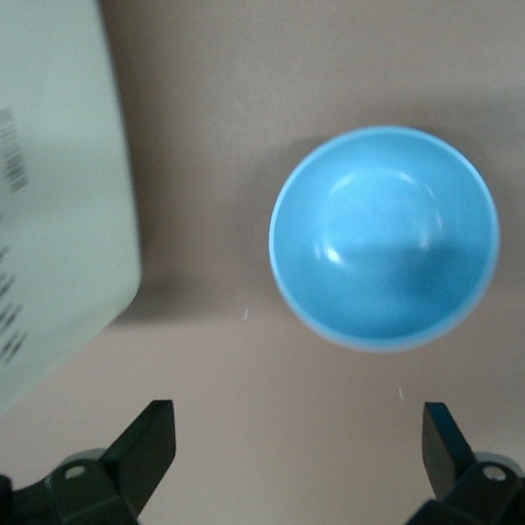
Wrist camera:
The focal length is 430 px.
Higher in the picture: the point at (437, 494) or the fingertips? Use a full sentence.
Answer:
In the picture, the fingertips appear higher than the point at (437, 494).
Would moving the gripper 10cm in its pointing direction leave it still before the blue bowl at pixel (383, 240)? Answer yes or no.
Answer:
yes
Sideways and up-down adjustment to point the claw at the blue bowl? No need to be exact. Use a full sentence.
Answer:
Relative to where the gripper currently aims, the blue bowl lies 5cm to the right and 7cm up.
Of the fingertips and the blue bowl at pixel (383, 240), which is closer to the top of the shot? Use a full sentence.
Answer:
The blue bowl at pixel (383, 240) is nearer the top of the shot than the fingertips.
